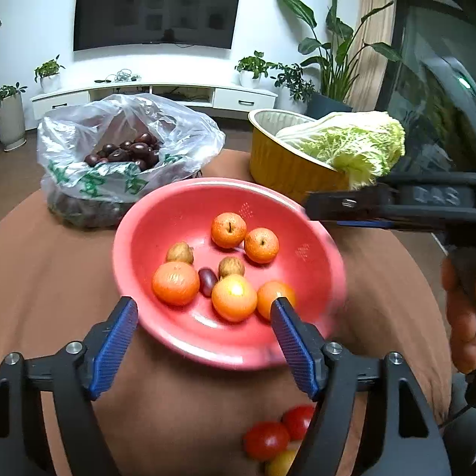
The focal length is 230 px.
I need to know which is nearer the camera, the small fruit at x=228, y=228 or the orange fruit at x=176, y=282.
The orange fruit
need width of the small fruit at x=228, y=228
Roughly is fine.
About 4 cm
Could you tell me whether the orange fruit at x=176, y=282 would fit into a gap 2.2 cm wide?
Nope
Checking: how far is the cabbage from my camera right now? Roughly is fine.
About 20 cm
